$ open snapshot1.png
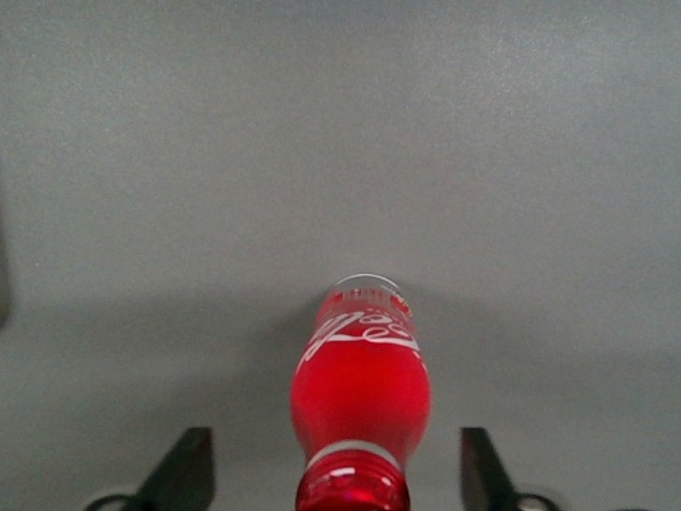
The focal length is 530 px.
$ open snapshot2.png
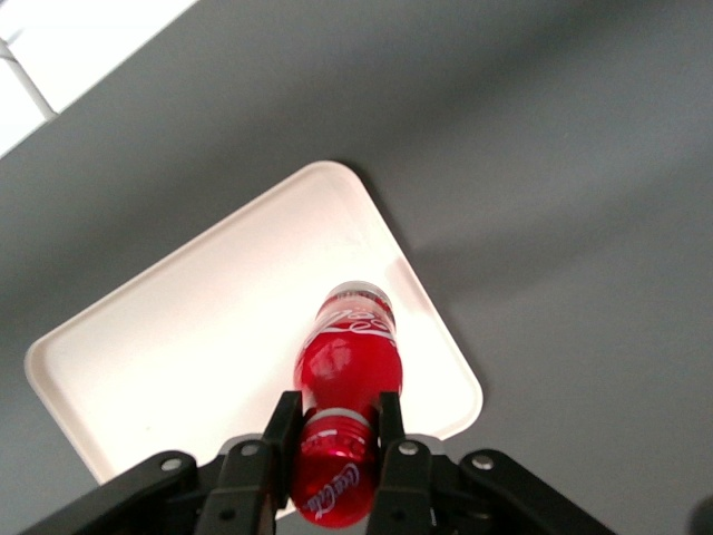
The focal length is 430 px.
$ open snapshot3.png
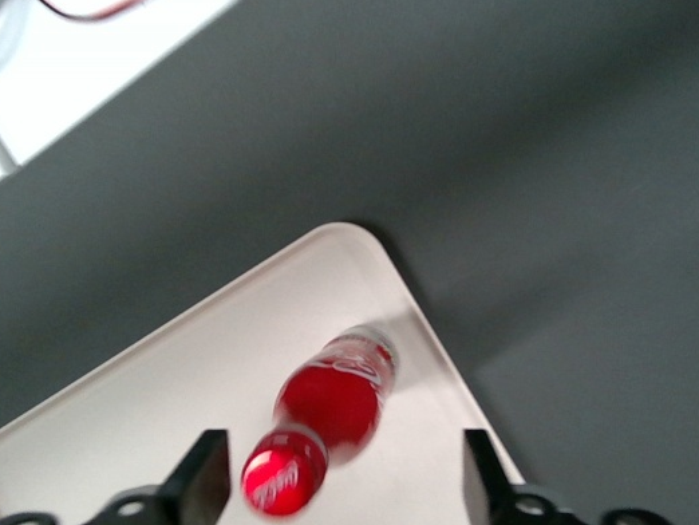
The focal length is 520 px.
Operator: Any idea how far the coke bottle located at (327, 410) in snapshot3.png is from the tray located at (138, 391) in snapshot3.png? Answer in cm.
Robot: 22.0 cm
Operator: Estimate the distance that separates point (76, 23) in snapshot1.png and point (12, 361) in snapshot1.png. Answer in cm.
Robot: 18.6 cm
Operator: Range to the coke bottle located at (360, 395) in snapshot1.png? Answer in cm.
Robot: 15.7 cm
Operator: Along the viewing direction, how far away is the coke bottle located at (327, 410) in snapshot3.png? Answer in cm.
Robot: 21.9 cm
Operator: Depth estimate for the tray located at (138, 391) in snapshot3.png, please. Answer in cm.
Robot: 38.1 cm
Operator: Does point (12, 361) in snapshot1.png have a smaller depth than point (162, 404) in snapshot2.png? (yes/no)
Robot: yes
